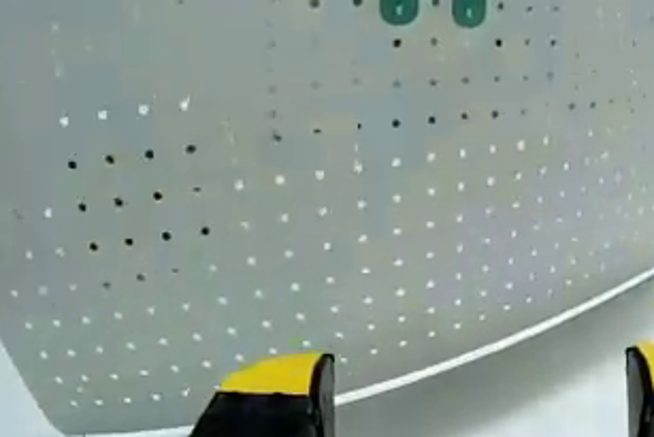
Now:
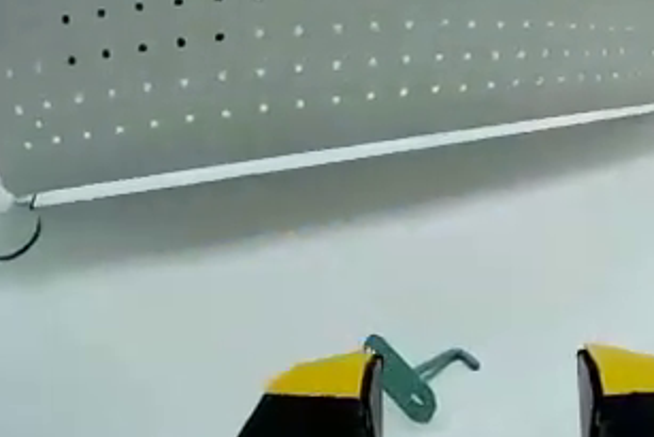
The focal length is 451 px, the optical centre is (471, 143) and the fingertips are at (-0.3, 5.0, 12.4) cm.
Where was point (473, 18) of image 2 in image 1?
[460, 242]
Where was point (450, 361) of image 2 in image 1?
out of view
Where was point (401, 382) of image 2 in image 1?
out of view
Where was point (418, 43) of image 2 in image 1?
[409, 276]
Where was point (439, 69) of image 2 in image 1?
[433, 294]
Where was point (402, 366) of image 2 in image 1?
out of view
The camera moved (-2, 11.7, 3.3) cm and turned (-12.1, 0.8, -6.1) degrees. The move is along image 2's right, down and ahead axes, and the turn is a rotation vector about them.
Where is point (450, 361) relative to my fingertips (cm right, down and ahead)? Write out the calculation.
Match in image 1: out of view, so can't triangulate
Estimated depth ≈ 19.1 cm
Right of the camera ≈ -1.0 cm
Down from the camera ≈ 10.0 cm
From the fingertips = (right, down, depth) - fingertips = (-1.0, 10.0, 19.1) - (-0.3, 5.0, 12.4) = (-0.7, 5.0, 6.7) cm
Between the fingers? no
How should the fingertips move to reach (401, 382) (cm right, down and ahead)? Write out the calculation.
Match in image 1: out of view, so can't triangulate
Estimated depth ≈ 16.1 cm
Right of the camera ≈ -2.8 cm
Down from the camera ≈ 9.6 cm
From the fingertips = (right, down, depth) - fingertips = (-2.8, 9.6, 16.1) - (-0.3, 5.0, 12.4) = (-2.5, 4.6, 3.7) cm
Between the fingers? no
